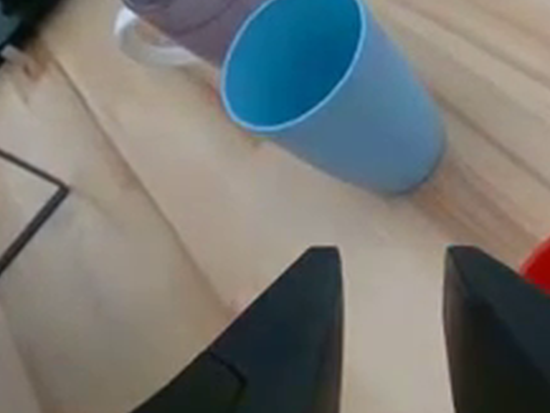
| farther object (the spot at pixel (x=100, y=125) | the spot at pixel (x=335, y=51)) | The spot at pixel (x=100, y=125) |
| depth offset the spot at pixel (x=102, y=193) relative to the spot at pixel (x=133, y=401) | 9.9 cm |
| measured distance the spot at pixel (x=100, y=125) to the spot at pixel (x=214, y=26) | 20.1 cm |
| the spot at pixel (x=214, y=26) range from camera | 44.5 cm |
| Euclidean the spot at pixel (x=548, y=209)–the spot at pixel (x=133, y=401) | 25.7 cm |
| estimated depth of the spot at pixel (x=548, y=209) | 36.9 cm |
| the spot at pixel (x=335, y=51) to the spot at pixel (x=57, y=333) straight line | 27.4 cm |
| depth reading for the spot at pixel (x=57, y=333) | 55.0 cm |
